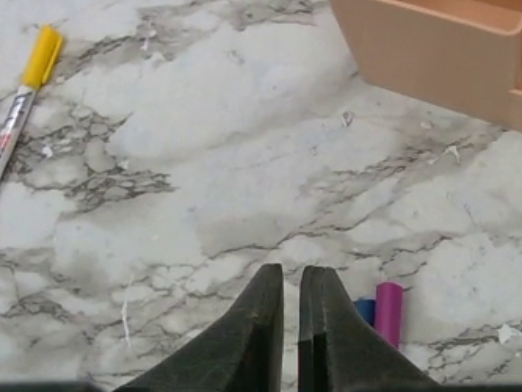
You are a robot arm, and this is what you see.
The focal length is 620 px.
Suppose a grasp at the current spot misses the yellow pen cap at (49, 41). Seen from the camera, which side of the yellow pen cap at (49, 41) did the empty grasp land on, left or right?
right
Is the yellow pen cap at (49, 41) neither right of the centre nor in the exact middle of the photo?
yes
